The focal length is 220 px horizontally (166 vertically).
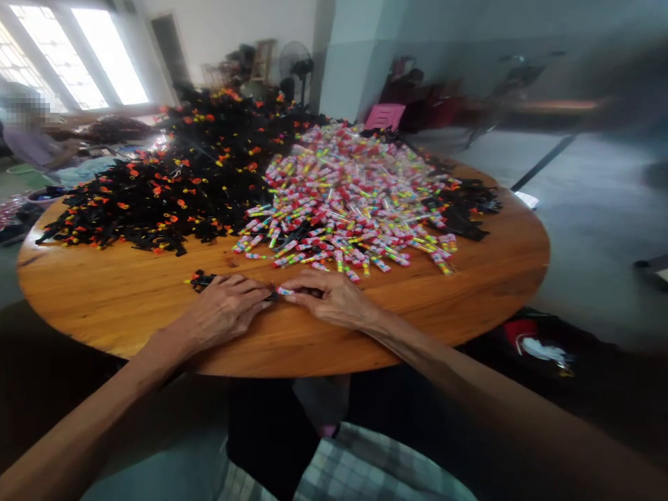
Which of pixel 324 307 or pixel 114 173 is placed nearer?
pixel 324 307

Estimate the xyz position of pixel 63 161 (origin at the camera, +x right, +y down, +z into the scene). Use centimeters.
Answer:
(-192.9, -87.3, 107.2)

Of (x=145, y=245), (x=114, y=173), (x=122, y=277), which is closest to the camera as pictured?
(x=122, y=277)

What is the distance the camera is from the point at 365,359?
284mm

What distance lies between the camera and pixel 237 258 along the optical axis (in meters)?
0.373

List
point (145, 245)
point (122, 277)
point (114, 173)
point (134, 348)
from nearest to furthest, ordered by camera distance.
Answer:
point (134, 348)
point (122, 277)
point (145, 245)
point (114, 173)

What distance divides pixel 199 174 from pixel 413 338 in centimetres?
46.7

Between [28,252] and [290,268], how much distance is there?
1.844 ft

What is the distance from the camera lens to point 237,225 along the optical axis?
0.423 metres

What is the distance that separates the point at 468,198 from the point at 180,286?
67.4cm

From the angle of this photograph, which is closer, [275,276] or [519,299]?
[275,276]

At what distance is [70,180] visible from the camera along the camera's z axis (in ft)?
3.015

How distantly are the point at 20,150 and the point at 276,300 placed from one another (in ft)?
7.676

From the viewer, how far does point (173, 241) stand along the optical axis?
1.190 feet

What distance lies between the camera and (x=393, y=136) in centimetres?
69.0

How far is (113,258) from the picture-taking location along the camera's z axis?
31.8 cm

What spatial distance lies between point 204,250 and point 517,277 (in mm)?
530

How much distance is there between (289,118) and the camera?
0.531 metres

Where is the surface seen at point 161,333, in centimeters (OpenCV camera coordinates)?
(-19.4, 12.8, 20.3)

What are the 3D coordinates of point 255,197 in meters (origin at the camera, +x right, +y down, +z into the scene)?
(-0.161, -0.146, 0.419)

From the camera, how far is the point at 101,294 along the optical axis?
261 mm

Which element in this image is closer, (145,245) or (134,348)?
(134,348)

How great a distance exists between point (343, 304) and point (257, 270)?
17.2 centimetres
